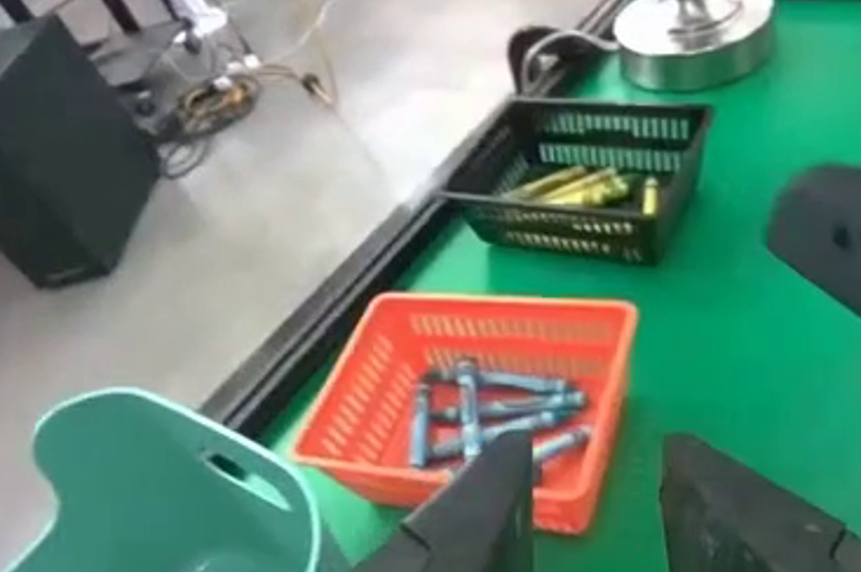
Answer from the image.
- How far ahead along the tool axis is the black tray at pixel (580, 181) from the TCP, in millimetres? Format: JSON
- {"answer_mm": 438}
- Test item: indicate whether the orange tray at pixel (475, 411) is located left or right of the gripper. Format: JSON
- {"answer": "left"}
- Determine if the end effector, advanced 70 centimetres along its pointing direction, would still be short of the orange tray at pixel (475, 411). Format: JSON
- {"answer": false}
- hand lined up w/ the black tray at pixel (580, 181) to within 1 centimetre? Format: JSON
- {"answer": false}
